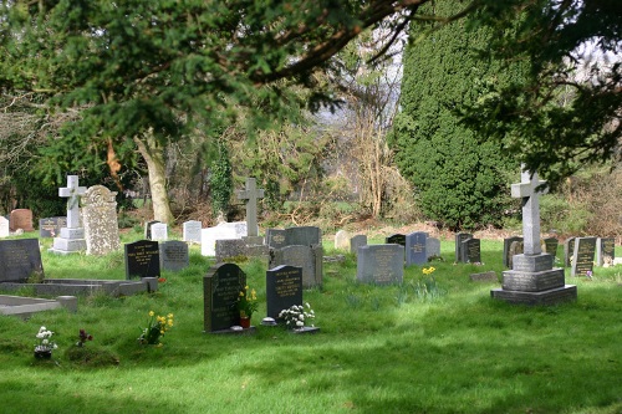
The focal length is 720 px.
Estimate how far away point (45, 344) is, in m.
7.77
